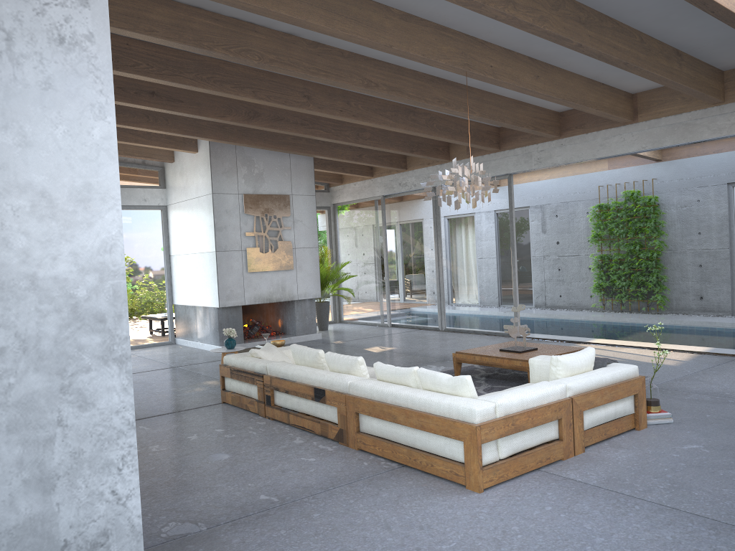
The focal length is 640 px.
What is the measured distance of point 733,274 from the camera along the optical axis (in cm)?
1186

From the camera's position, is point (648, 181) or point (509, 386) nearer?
point (509, 386)

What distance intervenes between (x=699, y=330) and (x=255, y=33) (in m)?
8.72

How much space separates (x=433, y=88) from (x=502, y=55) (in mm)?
1182

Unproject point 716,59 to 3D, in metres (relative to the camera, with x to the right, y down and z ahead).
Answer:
(4.04, -2.50, 7.37)

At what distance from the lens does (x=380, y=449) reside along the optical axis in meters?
4.69

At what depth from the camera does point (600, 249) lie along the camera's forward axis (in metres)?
13.8

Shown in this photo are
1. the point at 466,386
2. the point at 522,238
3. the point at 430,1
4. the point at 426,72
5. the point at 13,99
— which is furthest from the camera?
the point at 522,238

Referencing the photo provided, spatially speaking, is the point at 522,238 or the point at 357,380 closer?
the point at 357,380

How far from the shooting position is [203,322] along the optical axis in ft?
37.0

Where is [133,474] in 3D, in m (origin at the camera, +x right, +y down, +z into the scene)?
(-0.66, 0.56, 1.78)

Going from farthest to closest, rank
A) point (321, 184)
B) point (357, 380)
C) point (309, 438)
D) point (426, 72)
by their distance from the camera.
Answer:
point (321, 184), point (426, 72), point (309, 438), point (357, 380)

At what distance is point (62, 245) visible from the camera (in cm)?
168

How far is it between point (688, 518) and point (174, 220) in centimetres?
1038

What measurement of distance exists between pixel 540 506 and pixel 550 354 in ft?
10.6

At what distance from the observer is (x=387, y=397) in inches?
183

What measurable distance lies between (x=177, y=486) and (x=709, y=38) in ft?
22.1

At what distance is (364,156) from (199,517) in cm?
885

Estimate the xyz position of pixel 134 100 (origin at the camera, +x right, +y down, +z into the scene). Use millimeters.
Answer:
(-2953, -2216, 8071)

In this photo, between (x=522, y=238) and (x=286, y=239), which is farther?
(x=522, y=238)

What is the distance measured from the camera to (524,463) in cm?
418

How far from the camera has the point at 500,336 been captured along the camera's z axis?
1096cm

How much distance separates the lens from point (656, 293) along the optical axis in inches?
504
